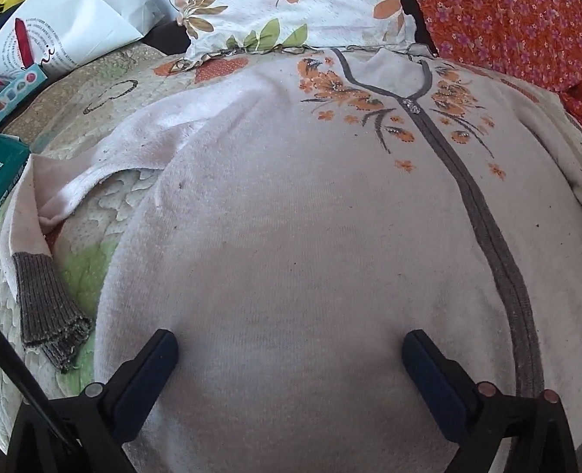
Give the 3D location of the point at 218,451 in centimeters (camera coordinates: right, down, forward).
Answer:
(-2.9, 8.4, 7.7)

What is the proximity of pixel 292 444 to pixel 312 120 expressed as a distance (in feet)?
0.736

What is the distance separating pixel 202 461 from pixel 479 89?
1.475 feet

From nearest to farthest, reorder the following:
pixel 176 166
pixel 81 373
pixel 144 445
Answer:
pixel 144 445
pixel 81 373
pixel 176 166

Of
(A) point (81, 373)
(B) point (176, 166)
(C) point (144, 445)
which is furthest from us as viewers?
(B) point (176, 166)

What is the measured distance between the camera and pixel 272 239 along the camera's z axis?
0.135 m

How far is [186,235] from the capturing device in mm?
138

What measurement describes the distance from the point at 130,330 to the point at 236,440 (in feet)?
0.222

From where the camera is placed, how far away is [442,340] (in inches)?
3.78

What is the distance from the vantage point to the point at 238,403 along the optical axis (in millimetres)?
90

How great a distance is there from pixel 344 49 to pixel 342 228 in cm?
37.5

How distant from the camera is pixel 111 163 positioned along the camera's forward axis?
157 mm

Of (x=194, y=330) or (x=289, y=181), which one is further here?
(x=289, y=181)

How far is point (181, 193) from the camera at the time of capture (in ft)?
0.504

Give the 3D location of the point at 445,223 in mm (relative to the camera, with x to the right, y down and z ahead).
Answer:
(88, -9, 135)

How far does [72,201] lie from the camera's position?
5.86 inches

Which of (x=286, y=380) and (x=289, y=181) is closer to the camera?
(x=286, y=380)

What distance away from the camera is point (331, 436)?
0.078 metres

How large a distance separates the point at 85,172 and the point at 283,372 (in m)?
0.195

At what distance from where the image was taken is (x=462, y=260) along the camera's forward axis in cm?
11.9

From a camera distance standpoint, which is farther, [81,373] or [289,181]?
[289,181]

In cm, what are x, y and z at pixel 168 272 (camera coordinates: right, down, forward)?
(-6.2, 1.7, 12.4)

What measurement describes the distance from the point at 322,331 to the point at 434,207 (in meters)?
0.099
